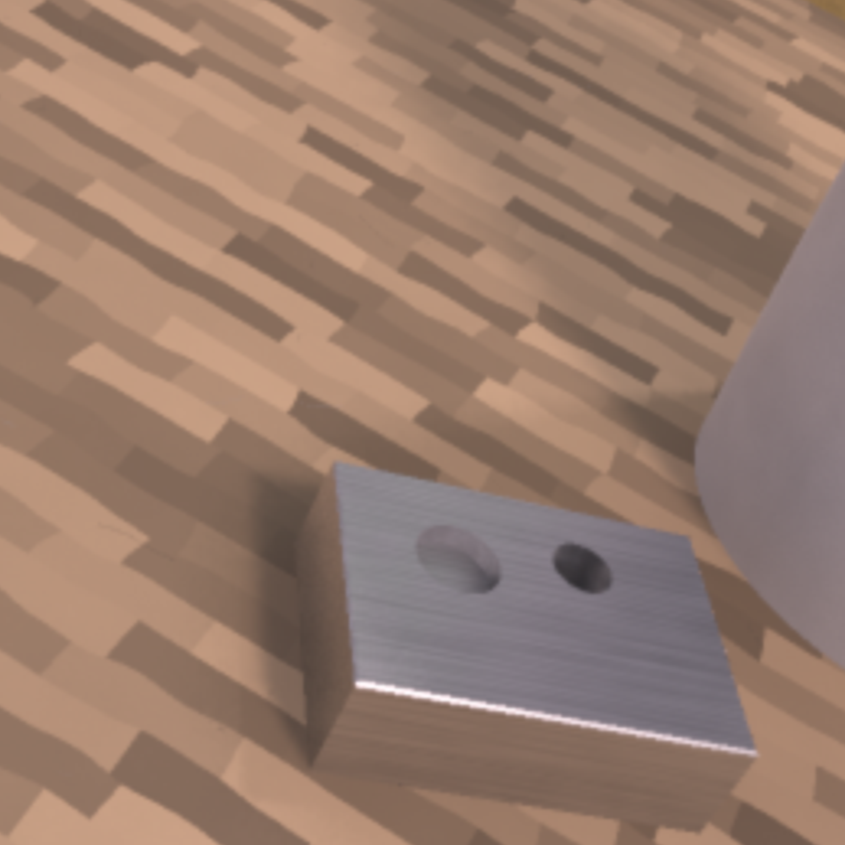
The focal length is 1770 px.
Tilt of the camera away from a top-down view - 53°
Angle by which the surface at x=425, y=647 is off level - 0°
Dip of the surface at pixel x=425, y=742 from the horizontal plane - 90°
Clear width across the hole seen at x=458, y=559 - 0.6 in
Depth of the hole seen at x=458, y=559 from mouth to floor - 0.2 in
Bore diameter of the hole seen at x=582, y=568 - 0.5 in
